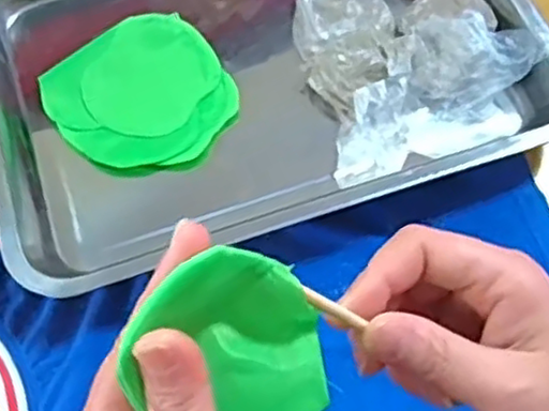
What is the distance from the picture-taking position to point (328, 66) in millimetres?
475

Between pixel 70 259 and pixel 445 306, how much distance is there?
0.246 metres

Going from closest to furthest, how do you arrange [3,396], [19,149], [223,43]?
[3,396] < [19,149] < [223,43]

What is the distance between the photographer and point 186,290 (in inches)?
8.35

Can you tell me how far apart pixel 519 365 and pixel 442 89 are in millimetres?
261

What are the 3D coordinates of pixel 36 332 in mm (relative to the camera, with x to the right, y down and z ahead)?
(-137, 73, 423)

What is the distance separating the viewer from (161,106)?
19.12 inches

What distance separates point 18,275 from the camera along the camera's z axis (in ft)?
1.327

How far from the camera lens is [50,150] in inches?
18.84

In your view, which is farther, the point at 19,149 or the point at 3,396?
the point at 19,149

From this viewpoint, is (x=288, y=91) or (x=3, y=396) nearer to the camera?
(x=3, y=396)

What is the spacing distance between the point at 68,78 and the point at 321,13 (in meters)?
0.180

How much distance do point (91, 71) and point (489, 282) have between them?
0.333m

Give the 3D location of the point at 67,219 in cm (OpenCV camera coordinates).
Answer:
(-13.1, 0.9, 45.8)

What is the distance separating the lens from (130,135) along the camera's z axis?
478 millimetres

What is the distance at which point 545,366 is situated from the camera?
0.831 ft

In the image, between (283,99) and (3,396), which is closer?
(3,396)

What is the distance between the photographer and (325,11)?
0.507 m

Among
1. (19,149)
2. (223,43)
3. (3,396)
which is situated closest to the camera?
(3,396)

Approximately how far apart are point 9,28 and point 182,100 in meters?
0.150

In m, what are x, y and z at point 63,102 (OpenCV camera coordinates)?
(-0.142, -0.070, 0.487)

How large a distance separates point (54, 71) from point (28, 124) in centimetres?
4.2

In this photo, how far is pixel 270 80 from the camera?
19.96 inches
